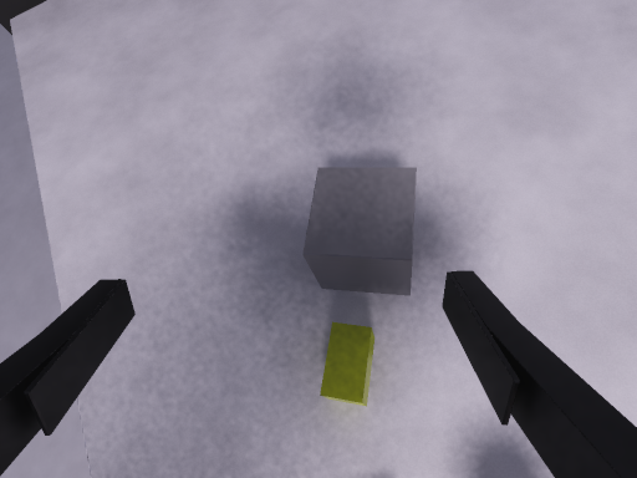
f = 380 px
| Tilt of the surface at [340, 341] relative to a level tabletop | 0° |
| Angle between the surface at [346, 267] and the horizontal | 90° |
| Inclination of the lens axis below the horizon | 61° |
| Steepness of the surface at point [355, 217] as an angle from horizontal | 0° |
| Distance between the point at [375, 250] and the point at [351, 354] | 5.1 cm |
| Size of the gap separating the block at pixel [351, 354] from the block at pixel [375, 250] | 2.5 cm |
